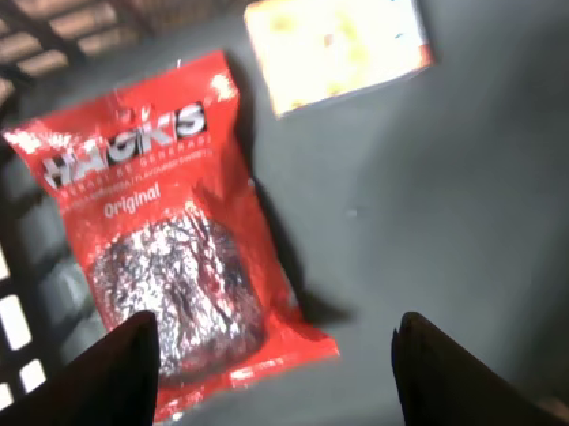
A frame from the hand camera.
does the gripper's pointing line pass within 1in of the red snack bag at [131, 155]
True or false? false
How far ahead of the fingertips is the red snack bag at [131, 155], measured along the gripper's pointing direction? about 117mm
